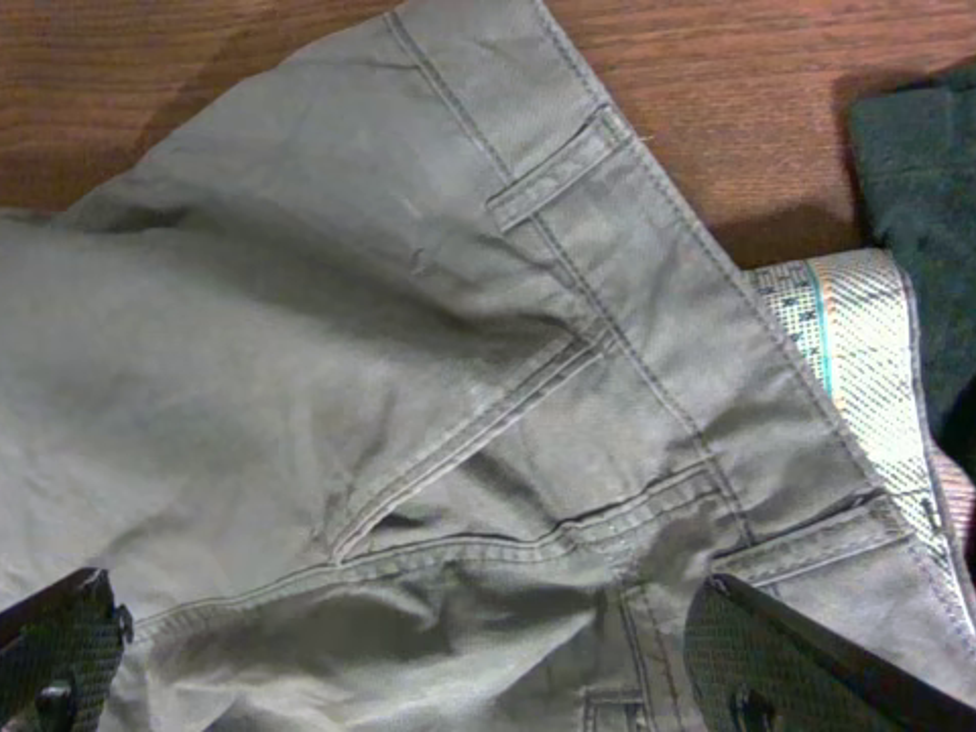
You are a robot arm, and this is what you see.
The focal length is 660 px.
> How far from the tips of my gripper is the dark garment at (952, 139)? Reply in plain English.
About 204mm from the dark garment at (952, 139).
